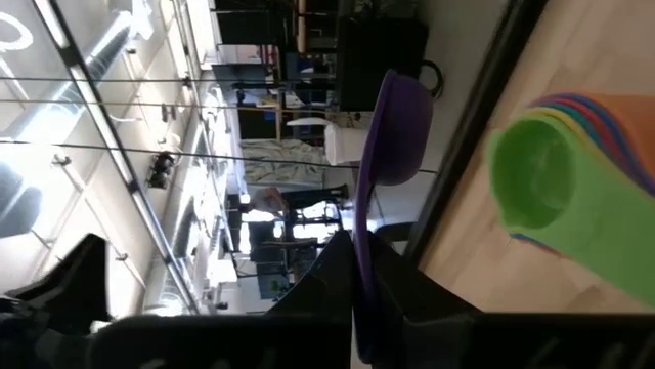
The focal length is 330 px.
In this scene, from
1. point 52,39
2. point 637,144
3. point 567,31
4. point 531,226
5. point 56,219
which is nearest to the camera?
point 637,144

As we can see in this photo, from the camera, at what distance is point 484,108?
29.9cm

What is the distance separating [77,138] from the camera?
9.074ft

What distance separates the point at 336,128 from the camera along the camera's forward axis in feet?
8.28

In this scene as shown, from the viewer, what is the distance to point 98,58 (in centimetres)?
296.9

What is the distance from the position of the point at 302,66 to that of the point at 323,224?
7.412 feet

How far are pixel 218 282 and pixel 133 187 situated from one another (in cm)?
208.4

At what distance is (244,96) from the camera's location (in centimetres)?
298.9

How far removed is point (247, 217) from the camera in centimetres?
460.4

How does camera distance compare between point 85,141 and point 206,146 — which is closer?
point 85,141

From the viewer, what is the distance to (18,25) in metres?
2.14

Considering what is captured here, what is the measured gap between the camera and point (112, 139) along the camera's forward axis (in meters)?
2.54

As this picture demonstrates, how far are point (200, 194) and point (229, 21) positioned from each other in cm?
231.1

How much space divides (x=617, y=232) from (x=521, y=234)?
0.173ft

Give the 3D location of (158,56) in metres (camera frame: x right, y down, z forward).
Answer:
(-2.047, -1.592, 4.085)

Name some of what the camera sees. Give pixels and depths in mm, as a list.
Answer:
- dark blue cup (394, 117): 101 mm

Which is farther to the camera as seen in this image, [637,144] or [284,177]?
[284,177]

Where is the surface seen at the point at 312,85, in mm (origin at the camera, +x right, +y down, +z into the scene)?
(-91, -885, 2947)
